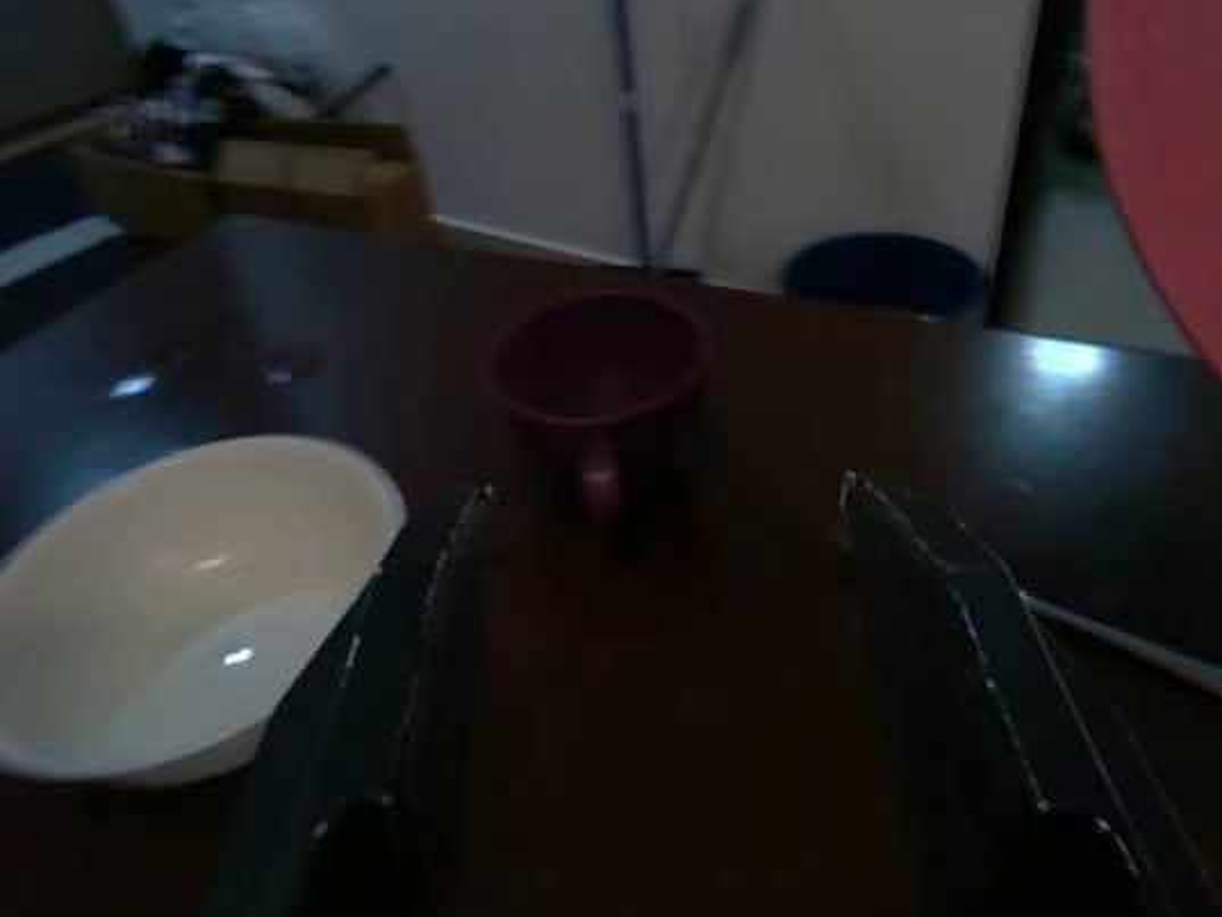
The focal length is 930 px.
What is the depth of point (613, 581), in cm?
38.1
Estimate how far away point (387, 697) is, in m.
0.071
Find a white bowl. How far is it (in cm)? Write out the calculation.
Location: (130, 647)
Edges: (44, 776), (270, 437)
Apparent size = sqrt((270 - 44)^2 + (776 - 437)^2) = 407 px
True size ≈ 15.0 cm
Distance = focal length * true size / apparent size = 930 * 15.0 / 407 = 34.3 cm
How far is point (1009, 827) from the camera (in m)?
0.067
